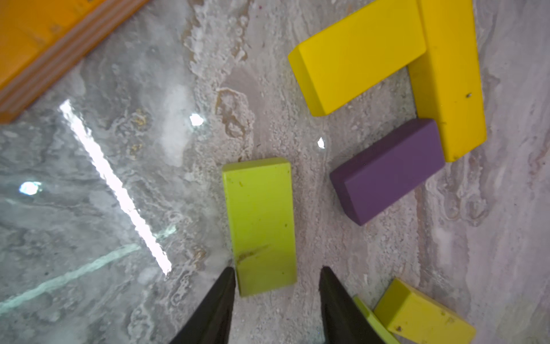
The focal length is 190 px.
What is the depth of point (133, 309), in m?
0.10
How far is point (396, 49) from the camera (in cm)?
8.9
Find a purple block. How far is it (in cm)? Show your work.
Position in the image: (387, 170)
Edges: (340, 203), (439, 133)
Size in the image = √((439 - 340)² + (203 - 133)²) = 121 px
True size ≈ 6.3 cm
Depth = focal length × true size / size in the image = 190 × 6.3 / 121 = 9.9 cm
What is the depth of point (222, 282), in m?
0.08
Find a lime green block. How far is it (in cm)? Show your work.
Position in the image: (260, 226)
Edges: (230, 231), (293, 222)
Size in the image = √((293 - 230)² + (231 - 222)²) = 64 px
True size ≈ 2.9 cm
Depth = focal length × true size / size in the image = 190 × 2.9 / 64 = 8.6 cm
